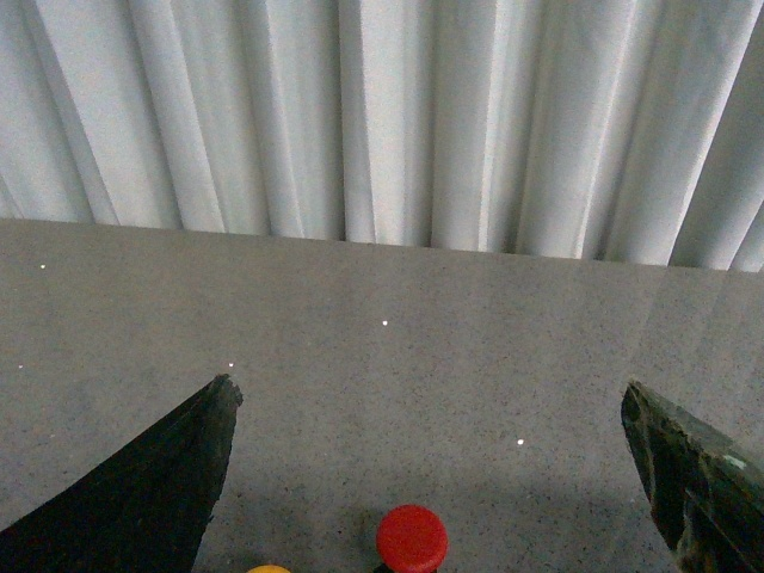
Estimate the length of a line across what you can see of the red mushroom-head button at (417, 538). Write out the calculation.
Real size ≈ 3.8 cm
Endpoints: (375, 538), (448, 538)
Apparent size = 448 - 375 = 73 px
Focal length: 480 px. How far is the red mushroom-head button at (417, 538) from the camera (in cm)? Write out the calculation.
Depth = focal length × real size / apparent size = 480 × 3.8 / 73 = 25.0 cm
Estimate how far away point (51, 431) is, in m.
0.41
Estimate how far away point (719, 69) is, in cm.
50.9
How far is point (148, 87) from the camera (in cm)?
66.1
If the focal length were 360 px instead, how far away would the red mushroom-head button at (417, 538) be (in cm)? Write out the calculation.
Depth = focal length × real size / apparent size = 360 × 3.8 / 73 = 18.7 cm
